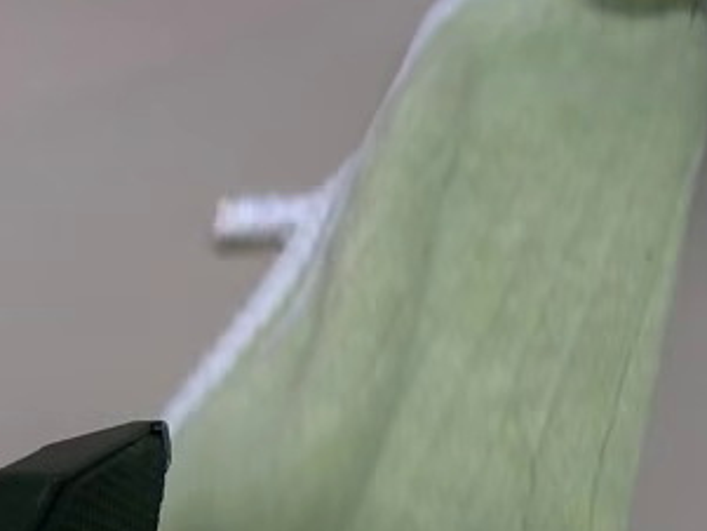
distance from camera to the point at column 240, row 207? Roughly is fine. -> It's about 28 centimeters away.
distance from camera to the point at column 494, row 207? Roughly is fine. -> It's about 28 centimeters away.
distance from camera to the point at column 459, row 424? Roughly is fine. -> It's about 21 centimeters away.
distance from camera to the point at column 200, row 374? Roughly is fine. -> It's about 22 centimeters away.
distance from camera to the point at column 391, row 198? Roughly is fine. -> It's about 28 centimeters away.
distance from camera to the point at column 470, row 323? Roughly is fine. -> It's about 24 centimeters away.
